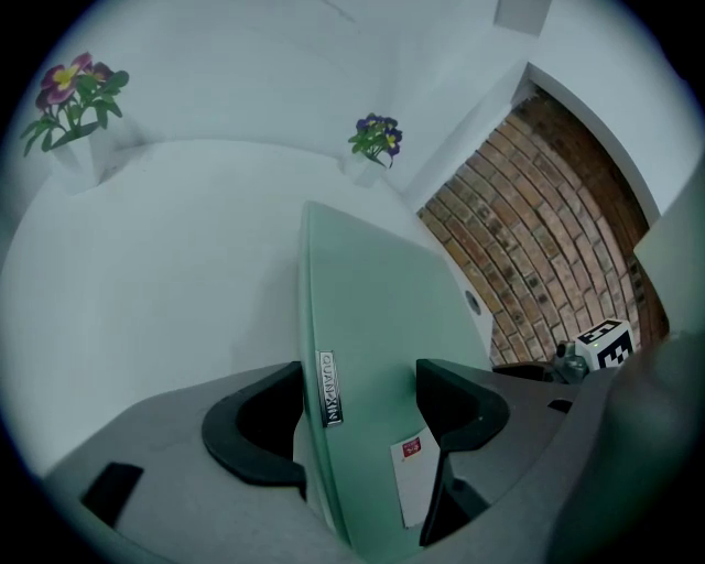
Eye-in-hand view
Q: How far off is the spot at (x=318, y=401) from whoever took this picture (cm)? Round it.
A: 6 centimetres
Q: Find the difference in distance from the camera, the spot at (x=246, y=203) versus the spot at (x=322, y=292). In cm, please. Round it.
A: 7 centimetres
Q: what depth is the spot at (x=220, y=223) at
In cm, please. Round it.
A: 13 centimetres
Q: What's the camera depth reading for the spot at (x=280, y=220) (cm)? Round it.
A: 18 centimetres
Q: Which object has the greater depth, the spot at (x=245, y=317) or the spot at (x=468, y=152)?
A: the spot at (x=468, y=152)
Q: The spot at (x=220, y=223) from the spot at (x=246, y=203), distance (cm)? Round it.
A: 4 centimetres
Q: Between the spot at (x=245, y=317) and the spot at (x=318, y=401), what's the distance (cm)? Round it.
A: 9 centimetres
